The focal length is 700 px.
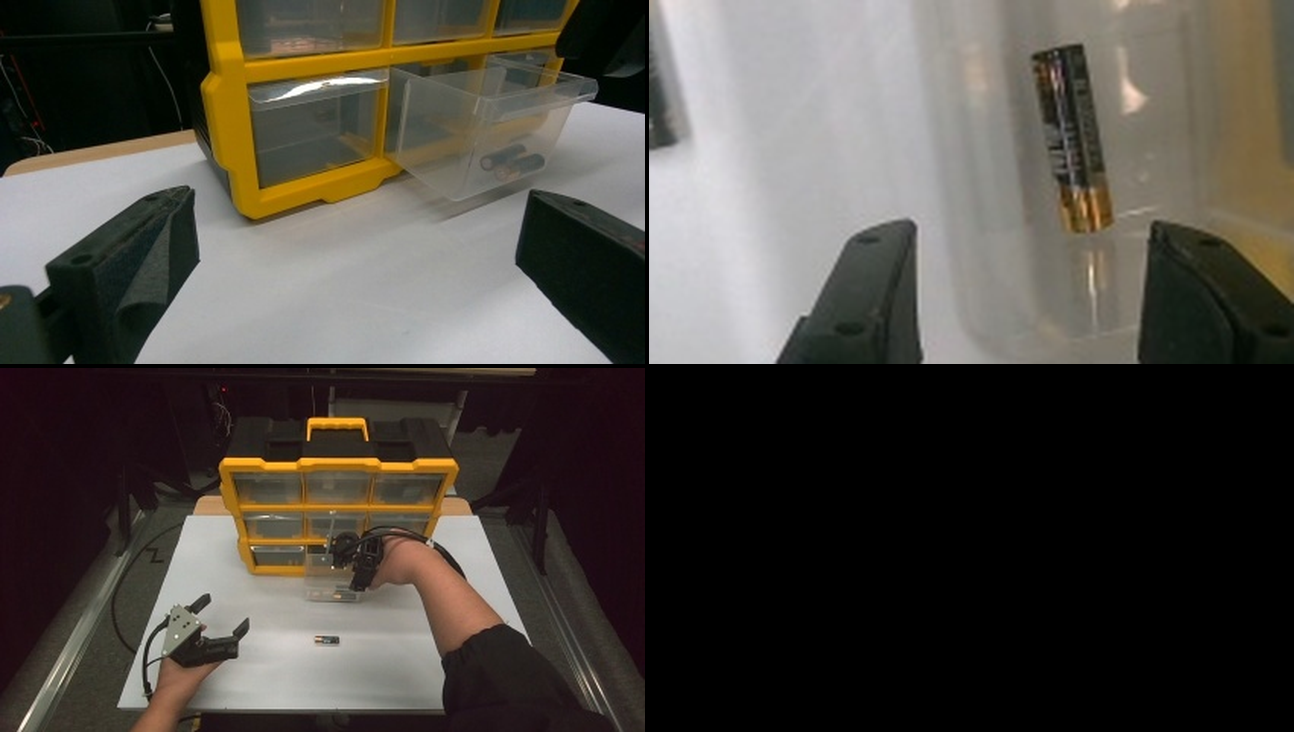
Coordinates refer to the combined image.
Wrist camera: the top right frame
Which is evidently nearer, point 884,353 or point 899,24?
point 884,353

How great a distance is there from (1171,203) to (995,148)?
0.062m

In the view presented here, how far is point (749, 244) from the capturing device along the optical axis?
208 mm

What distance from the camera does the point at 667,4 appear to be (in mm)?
197

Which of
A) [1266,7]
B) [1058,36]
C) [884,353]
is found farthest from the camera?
[1058,36]

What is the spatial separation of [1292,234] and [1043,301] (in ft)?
0.256

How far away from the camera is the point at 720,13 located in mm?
200

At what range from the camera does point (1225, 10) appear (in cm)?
21.4

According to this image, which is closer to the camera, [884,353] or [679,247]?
[884,353]

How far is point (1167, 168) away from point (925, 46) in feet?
0.285

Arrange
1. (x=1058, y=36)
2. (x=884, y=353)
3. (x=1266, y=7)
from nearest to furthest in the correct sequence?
1. (x=884, y=353)
2. (x=1266, y=7)
3. (x=1058, y=36)

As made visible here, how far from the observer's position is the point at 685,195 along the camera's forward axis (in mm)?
204

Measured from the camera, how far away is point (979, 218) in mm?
220

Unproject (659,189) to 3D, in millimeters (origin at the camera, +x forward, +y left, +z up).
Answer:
(202, 90, -3)

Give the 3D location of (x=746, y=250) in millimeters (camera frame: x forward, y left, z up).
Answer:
(208, 68, -21)

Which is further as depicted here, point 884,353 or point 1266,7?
point 1266,7

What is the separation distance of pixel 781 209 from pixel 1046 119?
0.271 feet

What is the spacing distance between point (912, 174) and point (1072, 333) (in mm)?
76

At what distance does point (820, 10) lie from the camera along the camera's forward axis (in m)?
0.204

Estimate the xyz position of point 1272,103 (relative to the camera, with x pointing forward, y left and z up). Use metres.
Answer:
(0.200, -0.086, 0.022)

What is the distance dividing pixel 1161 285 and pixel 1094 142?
0.324 feet

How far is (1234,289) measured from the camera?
0.280ft

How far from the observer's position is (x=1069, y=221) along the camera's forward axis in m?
0.203
